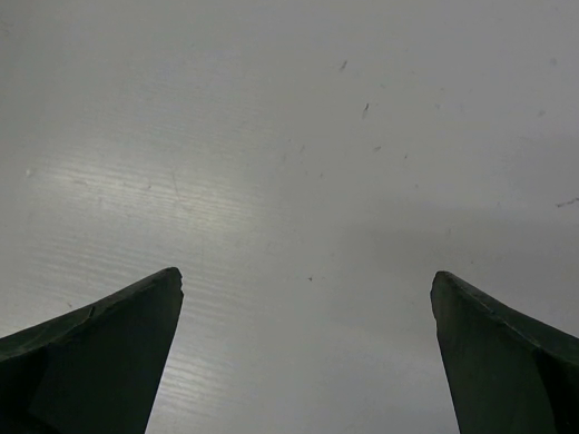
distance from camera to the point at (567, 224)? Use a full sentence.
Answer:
The distance between the lens and the point at (567, 224) is 27.6 centimeters.
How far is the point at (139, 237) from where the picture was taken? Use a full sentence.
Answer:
The z-distance from the camera to the point at (139, 237) is 30.6 centimeters.
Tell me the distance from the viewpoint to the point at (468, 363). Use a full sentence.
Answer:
From the viewpoint of this photo, the point at (468, 363) is 10.7 centimeters away.
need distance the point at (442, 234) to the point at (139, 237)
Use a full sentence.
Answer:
Measured in 3D, the distance from the point at (442, 234) to the point at (139, 237) is 20.5 centimeters.
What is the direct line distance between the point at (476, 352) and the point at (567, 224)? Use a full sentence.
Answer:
The direct distance between the point at (476, 352) and the point at (567, 224) works out to 22.5 centimeters.
